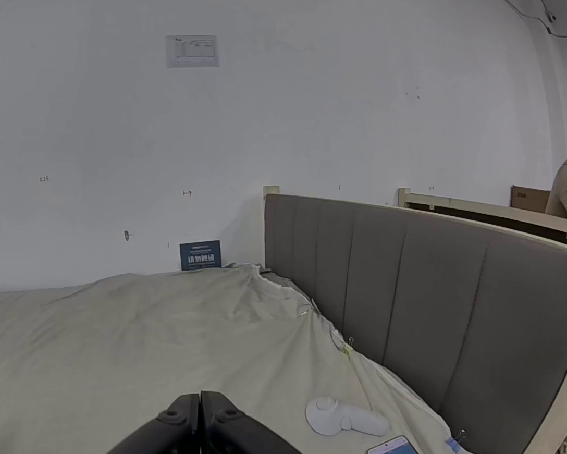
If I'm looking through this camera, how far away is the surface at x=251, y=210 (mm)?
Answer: 1318
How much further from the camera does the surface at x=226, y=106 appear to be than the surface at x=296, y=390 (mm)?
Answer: 749
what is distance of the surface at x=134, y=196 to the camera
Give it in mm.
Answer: 1104
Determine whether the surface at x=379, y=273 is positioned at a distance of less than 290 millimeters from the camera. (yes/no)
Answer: No
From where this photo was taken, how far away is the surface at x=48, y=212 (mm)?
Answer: 952
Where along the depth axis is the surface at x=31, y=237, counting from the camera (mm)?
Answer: 926
